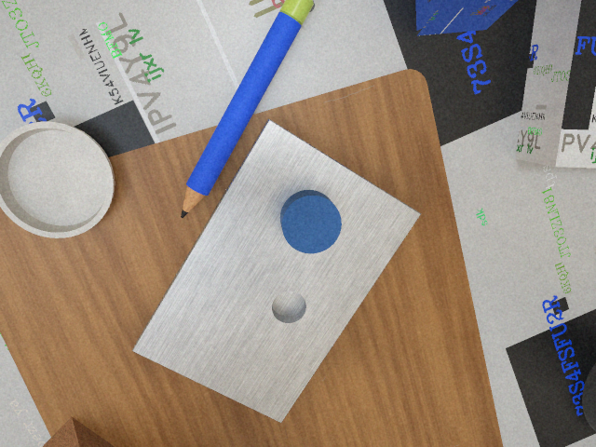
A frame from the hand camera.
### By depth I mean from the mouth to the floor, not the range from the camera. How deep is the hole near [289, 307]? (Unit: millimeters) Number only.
10

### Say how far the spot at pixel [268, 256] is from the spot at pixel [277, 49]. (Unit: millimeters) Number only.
117

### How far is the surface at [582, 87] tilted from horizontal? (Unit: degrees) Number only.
0

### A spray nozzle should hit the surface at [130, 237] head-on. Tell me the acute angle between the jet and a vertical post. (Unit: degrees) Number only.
0

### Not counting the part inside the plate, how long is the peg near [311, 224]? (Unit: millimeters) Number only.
18

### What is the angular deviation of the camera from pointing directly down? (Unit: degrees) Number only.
15

